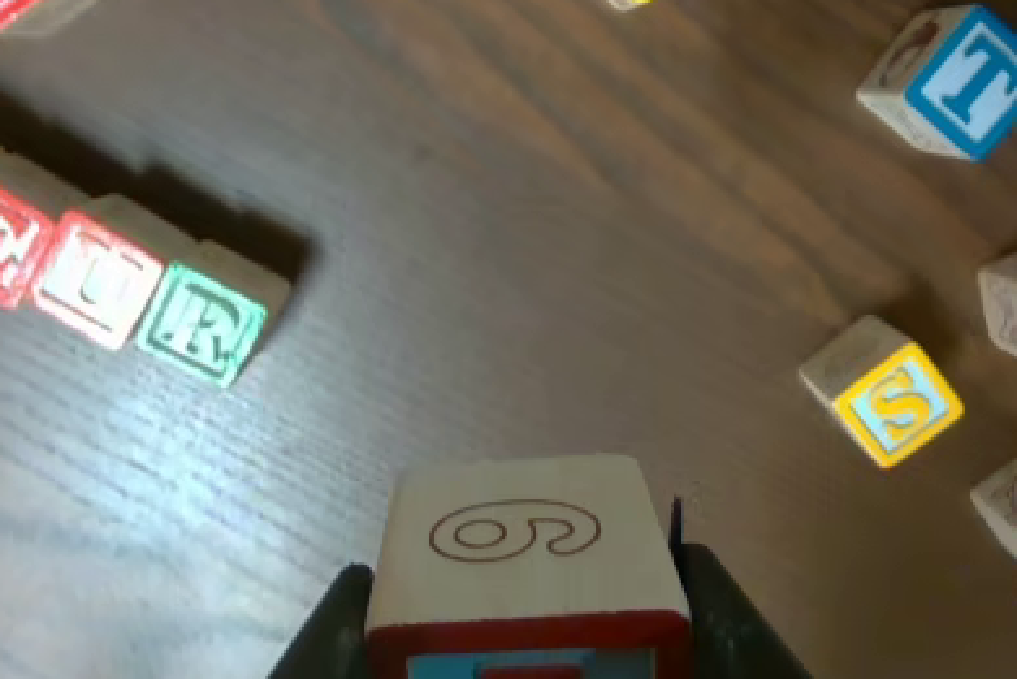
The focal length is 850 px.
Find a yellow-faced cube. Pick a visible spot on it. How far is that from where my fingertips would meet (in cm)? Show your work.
Where the fingertips would meet: at (502, 631), depth ~ 9.5 cm
Yellow-faced cube: at (872, 378), depth ~ 24.6 cm
Forward = object depth - fingertip depth = 24.6 - 9.5 = 15.1 cm
Right of the fingertips ~ 10.8 cm
Down from the fingertips ~ -1.8 cm
Total distance = sqrt(forward**2 + right**2 + down**2) = sqrt(15.1**2 + 10.8**2 + (-1.8)**2) = 18.7 cm
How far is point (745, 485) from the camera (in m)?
0.29
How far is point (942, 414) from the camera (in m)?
0.25
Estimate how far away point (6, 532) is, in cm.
28.5
